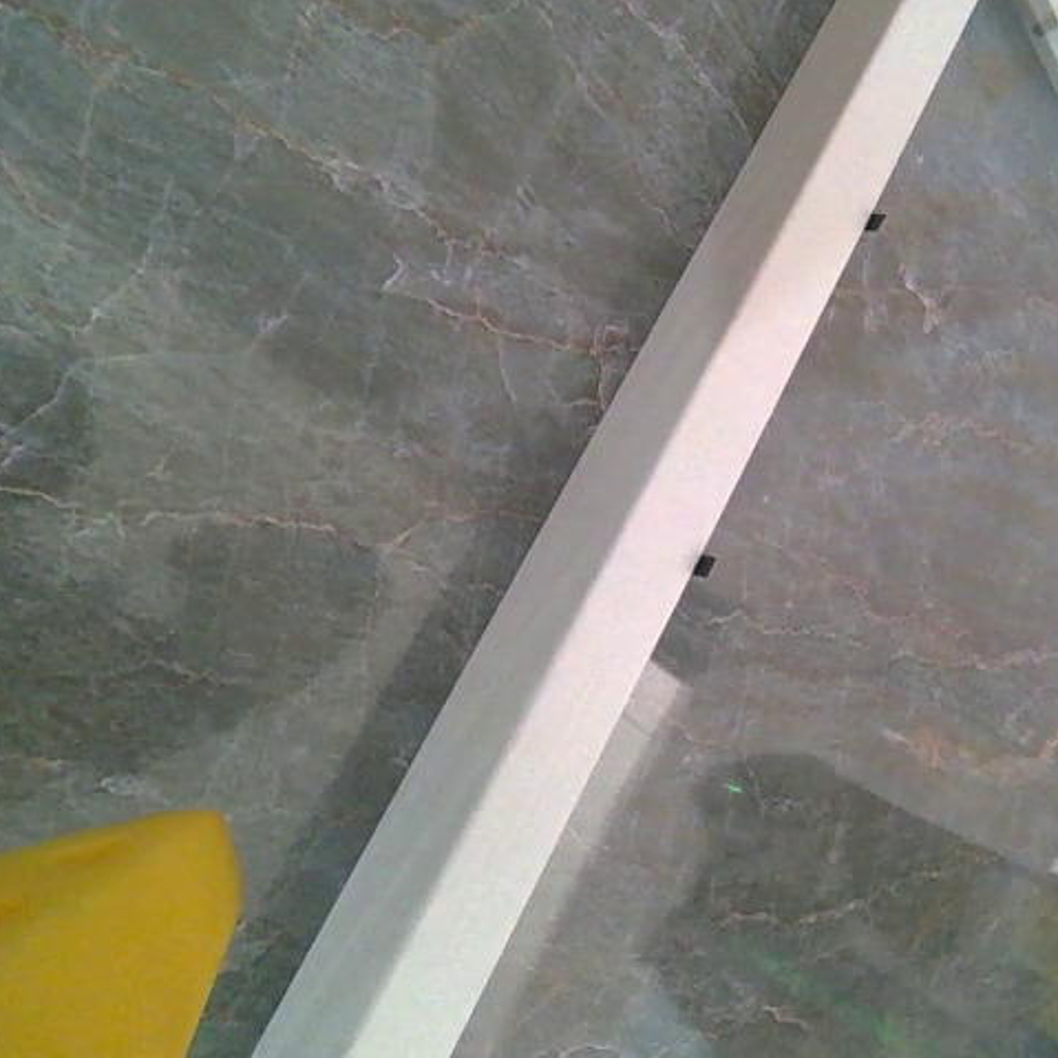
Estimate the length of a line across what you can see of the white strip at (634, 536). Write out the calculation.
Real size ≈ 2.8 cm
Edge pixels: (562, 497), (690, 567)
Size in pixels = √((690 − 562)² + (567 − 497)²) = 146 px
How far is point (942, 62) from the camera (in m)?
0.193
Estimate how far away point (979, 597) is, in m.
0.265
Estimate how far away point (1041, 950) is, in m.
0.315
